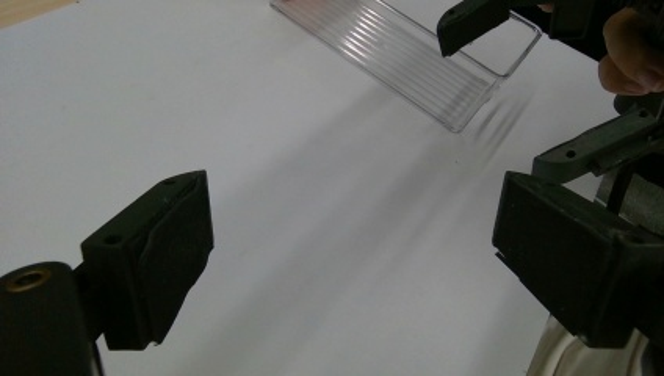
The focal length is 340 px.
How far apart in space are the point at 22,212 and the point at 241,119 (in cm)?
16.4

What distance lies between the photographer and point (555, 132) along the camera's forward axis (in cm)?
35.7

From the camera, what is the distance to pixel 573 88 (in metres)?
0.400

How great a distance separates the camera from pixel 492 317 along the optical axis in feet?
0.807

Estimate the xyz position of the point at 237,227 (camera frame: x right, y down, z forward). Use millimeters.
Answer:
(-68, 29, 245)

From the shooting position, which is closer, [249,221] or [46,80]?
[249,221]

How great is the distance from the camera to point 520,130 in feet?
1.144

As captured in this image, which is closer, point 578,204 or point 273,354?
point 578,204

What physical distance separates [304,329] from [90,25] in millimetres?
335

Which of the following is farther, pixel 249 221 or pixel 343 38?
pixel 343 38

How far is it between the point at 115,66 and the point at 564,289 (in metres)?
0.355

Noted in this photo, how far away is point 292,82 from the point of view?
32.6cm

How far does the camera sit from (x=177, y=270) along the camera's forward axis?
0.078 metres

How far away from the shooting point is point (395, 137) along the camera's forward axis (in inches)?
12.37

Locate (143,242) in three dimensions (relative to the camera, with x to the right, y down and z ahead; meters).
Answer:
(-0.038, 0.011, 0.067)

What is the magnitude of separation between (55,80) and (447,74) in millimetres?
367

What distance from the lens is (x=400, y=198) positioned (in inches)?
11.11

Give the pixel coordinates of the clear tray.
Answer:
(415,60)
